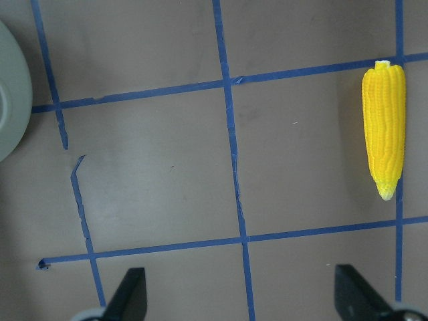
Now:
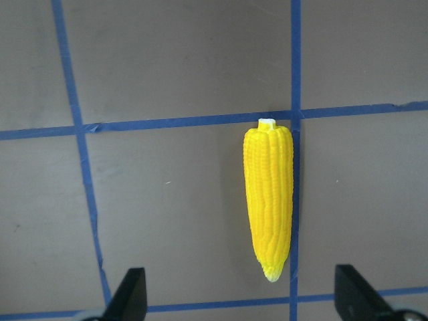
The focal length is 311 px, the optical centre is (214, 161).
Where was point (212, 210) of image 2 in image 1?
[331, 145]
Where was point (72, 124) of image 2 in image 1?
[221, 78]
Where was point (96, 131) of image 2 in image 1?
[240, 83]
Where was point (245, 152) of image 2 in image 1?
[366, 88]
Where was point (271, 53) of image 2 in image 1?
[380, 11]
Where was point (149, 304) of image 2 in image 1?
[276, 231]
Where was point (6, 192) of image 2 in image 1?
[165, 138]
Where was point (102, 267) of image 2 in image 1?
[239, 199]
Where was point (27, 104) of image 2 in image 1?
[188, 65]
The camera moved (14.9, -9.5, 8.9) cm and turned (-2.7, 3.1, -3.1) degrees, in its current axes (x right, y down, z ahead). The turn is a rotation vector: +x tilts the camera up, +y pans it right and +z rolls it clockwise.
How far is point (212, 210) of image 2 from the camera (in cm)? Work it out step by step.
Same point in image 1: (331, 145)
Lens distortion: small
With the camera's turn undone = (331, 145) rotated by (2.7, -3.1, 3.1) degrees = (314, 137)
Shift in x = 314 - 212 = 102 px
Pixels from centre = 314 - 214 = 100 px
Depth = (focal length * move right - pixels from centre * move ahead) / shift = (311 * 14.9 - 100 * 8.9) / 102 = (4633.9 - 890) / 102 = 3743.9 / 102 = 36.7 cm
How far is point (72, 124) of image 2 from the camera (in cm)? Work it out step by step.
Same point in image 1: (221, 78)
Lens distortion: small
With the camera's turn undone = (221, 78) rotated by (2.7, -3.1, 3.1) degrees = (209, 62)
Shift in x = 209 - 72 = 137 px
Pixels from centre = 209 - 214 = -5 px
Depth = (focal length * move right - pixels from centre * move ahead) / shift = (311 * 14.9 - (-5) * 8.9) / 137 = (4633.9 - (-44.5)) / 137 = 4678.4 / 137 = 34.1 cm
